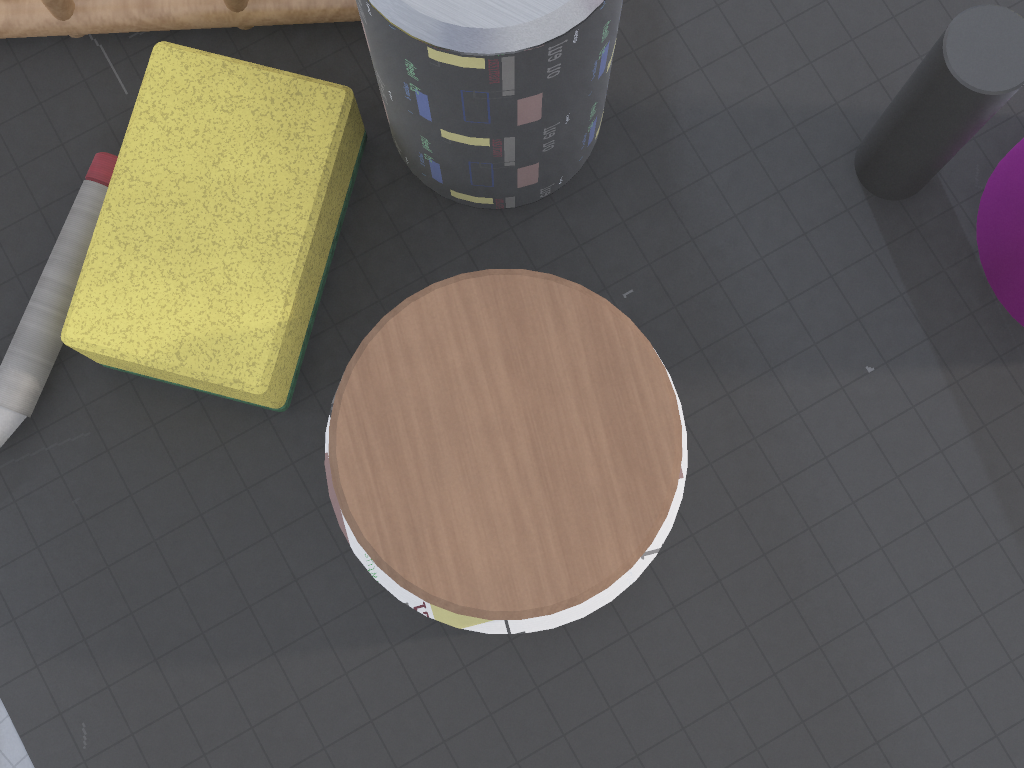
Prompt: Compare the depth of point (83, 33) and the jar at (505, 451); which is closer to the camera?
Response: The jar at (505, 451).

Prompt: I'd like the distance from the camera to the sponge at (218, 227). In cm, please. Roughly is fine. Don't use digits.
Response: Thirty-six centimetres.

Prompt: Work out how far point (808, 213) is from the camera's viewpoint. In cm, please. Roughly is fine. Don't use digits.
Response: Forty centimetres.

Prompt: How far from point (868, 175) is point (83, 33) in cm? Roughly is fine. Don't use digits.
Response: Twenty-four centimetres.

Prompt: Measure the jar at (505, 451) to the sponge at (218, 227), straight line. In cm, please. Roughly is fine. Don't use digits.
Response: Twelve centimetres.

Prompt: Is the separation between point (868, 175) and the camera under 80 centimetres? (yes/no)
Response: Yes.

